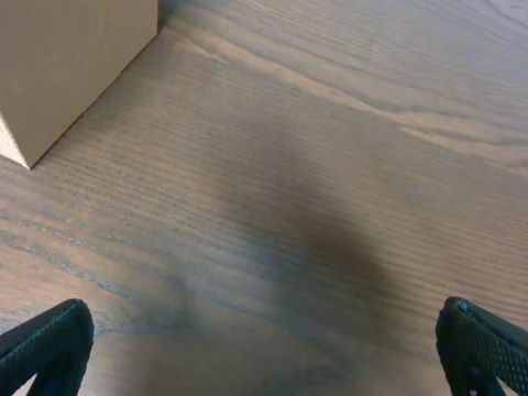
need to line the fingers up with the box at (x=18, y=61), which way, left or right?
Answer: left
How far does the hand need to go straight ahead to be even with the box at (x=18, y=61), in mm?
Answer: about 79 millimeters
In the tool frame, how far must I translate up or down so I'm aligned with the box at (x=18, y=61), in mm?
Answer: up 62 millimeters
